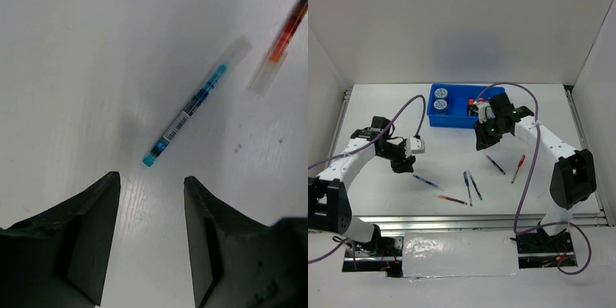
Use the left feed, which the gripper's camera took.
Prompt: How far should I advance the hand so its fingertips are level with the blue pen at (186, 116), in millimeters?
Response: 90 millimeters

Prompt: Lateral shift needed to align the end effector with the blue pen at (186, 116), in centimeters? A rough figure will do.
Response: Right by 3 centimeters

